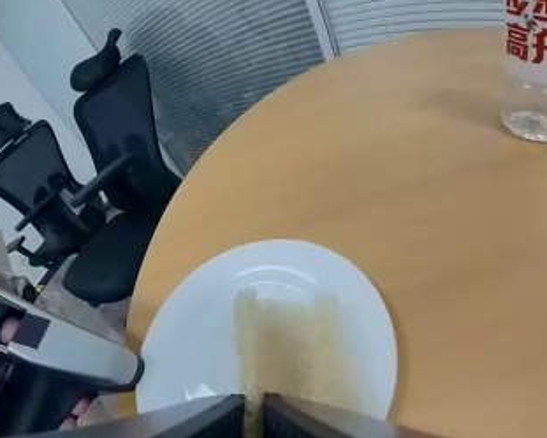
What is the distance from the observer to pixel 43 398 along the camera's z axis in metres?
0.103

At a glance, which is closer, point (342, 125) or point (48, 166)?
point (342, 125)

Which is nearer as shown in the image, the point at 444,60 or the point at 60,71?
the point at 444,60

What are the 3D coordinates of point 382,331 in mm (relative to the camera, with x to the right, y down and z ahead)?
(54, 53, 117)

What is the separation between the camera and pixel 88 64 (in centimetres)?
91.3

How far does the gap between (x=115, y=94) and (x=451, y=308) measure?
122.3 centimetres

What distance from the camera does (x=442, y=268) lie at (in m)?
0.139

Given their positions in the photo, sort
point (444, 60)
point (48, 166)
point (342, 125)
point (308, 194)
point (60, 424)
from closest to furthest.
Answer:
point (60, 424)
point (308, 194)
point (342, 125)
point (444, 60)
point (48, 166)

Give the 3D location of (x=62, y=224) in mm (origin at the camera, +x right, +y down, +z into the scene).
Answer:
(-1035, -9, 1098)

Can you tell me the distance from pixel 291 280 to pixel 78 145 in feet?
7.925

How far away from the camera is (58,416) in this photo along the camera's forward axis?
0.104 m

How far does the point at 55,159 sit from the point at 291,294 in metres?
1.639

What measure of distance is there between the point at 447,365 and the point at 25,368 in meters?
0.233

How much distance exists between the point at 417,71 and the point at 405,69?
25 millimetres

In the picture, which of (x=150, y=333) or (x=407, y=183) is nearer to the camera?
(x=150, y=333)

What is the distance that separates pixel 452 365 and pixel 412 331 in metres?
0.026

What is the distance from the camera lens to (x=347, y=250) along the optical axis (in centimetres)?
17.3

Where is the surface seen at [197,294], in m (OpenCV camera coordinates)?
(-0.054, 0.053, 0.180)

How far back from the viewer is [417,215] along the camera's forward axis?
0.566ft

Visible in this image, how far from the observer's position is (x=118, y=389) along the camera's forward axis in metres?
0.122

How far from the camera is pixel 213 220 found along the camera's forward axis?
25.8 centimetres

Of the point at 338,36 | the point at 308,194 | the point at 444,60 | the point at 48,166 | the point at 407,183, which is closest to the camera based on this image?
the point at 407,183

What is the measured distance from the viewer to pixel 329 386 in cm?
11.8
